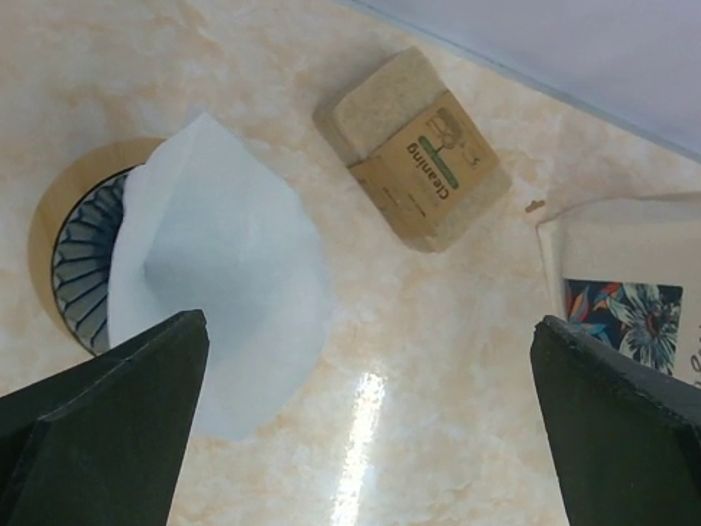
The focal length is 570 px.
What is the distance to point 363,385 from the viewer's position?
490 mm

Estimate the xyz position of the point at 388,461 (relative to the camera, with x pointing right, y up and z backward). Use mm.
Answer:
(33, -175, -496)

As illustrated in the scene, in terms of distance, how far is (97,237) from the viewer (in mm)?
238

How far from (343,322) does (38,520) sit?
0.410 m

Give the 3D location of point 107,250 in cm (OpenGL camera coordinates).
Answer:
(-10.4, 0.5, -24.3)

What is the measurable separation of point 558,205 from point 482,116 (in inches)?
4.80

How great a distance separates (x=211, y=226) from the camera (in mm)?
230

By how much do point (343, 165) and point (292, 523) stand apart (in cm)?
30.3

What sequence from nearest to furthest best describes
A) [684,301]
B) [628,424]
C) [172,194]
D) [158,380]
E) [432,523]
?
1. [628,424]
2. [158,380]
3. [172,194]
4. [684,301]
5. [432,523]

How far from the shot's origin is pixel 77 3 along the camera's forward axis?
41.8 centimetres

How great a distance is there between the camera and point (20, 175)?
40.3 centimetres

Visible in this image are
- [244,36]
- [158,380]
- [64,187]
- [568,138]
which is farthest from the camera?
[568,138]

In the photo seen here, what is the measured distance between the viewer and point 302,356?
23.8 cm

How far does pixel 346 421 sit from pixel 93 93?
1.077 ft

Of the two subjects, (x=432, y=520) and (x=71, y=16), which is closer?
(x=71, y=16)

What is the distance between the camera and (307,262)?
0.232 meters

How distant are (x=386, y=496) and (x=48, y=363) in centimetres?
29.5

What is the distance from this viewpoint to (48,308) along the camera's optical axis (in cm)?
27.8

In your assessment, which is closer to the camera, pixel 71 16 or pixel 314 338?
pixel 314 338

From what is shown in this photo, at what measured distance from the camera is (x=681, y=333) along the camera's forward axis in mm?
414

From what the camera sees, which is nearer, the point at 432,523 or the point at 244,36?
the point at 244,36

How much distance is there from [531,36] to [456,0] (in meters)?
0.081

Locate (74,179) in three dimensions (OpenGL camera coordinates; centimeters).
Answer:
(-13.9, 4.2, -28.4)
